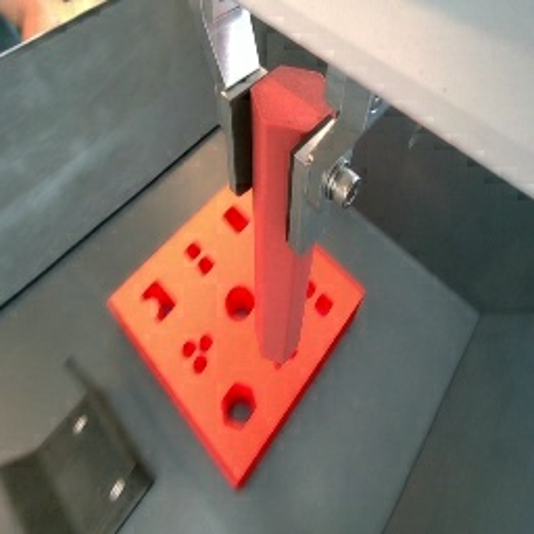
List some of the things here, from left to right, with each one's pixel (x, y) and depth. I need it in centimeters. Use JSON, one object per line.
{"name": "black metal bracket", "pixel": [88, 476], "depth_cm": 35.8}
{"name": "orange board with holes", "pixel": [188, 311], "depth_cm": 39.8}

